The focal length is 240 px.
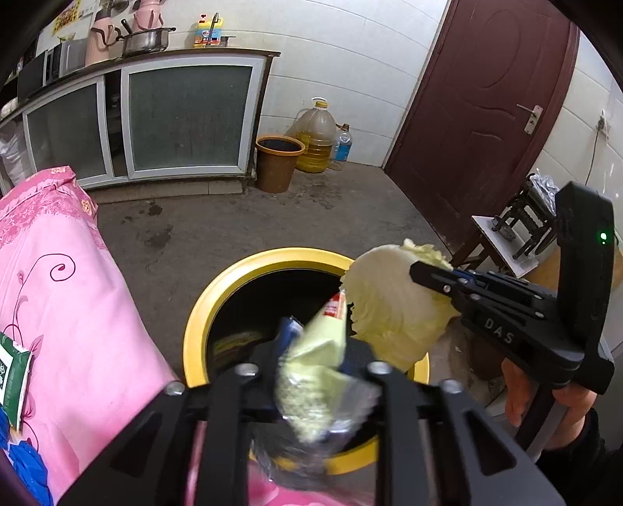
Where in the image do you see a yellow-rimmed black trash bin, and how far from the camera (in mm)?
(218, 296), 250 mm

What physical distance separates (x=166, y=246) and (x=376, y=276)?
36.57 inches

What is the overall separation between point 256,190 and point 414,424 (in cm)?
130.9

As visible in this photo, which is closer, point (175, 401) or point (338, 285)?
point (175, 401)

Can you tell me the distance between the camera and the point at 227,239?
3.137 feet

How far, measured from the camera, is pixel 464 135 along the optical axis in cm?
109.0

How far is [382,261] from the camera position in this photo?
0.186m

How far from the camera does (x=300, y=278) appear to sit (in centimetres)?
32.7

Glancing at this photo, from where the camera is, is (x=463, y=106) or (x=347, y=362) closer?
(x=347, y=362)

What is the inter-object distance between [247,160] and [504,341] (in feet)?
3.765

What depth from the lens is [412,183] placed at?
1618 millimetres

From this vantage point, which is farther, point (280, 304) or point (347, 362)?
point (280, 304)

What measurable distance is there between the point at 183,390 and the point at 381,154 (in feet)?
6.919

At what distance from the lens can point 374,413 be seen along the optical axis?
67 millimetres

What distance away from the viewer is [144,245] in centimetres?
82.6

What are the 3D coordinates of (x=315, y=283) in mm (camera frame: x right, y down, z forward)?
(5, 25, 333)

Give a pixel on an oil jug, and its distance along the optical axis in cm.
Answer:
(317, 136), 136.4 cm

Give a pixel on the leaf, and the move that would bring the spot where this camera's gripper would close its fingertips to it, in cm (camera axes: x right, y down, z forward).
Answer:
(389, 311), offset (6.9, 0.7, 7.0)

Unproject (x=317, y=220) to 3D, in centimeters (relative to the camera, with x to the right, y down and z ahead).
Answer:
(3.2, -22.7, 119.2)

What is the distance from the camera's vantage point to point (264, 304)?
32.9cm

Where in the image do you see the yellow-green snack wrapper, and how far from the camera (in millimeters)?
[315,374], 79 millimeters

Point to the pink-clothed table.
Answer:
[78, 311]

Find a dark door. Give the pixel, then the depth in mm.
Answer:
(479, 116), 945 mm
